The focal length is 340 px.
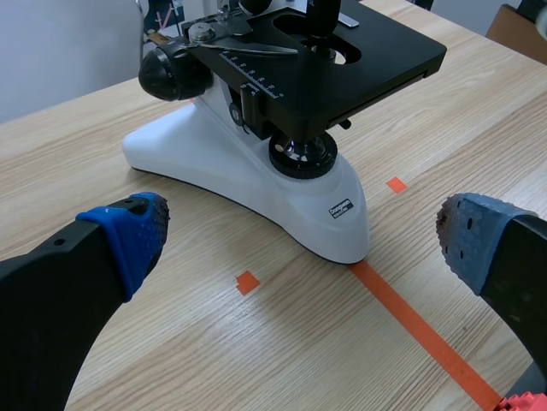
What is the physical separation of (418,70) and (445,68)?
427mm

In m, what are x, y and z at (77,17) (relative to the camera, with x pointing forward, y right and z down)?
(1.183, -0.708, -0.690)

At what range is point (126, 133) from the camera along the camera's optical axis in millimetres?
453

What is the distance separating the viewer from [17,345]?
0.205 feet

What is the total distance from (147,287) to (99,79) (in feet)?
4.296

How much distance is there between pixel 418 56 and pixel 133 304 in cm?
31.0

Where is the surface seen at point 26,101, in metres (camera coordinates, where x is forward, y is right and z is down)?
(1.148, -0.862, -0.380)

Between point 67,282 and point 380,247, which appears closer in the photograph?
point 67,282

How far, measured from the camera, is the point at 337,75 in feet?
0.698

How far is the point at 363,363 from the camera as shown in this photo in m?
0.285

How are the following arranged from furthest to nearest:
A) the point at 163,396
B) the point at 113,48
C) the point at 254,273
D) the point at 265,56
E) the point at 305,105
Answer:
the point at 113,48, the point at 254,273, the point at 163,396, the point at 265,56, the point at 305,105

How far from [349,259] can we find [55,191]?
1.124ft

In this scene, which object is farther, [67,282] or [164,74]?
[164,74]

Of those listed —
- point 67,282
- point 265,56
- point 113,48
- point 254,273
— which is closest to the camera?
point 67,282

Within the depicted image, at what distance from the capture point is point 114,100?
0.495m

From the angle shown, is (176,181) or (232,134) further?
(176,181)

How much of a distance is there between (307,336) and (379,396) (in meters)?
0.073

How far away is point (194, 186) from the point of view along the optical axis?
39.8cm

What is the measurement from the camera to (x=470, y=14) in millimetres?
1476

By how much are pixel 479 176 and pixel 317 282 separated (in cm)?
26.1

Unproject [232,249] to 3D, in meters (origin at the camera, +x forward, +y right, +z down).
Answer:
(0.349, -0.046, 0.039)

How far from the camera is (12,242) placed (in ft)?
1.139

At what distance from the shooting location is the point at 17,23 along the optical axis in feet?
3.436
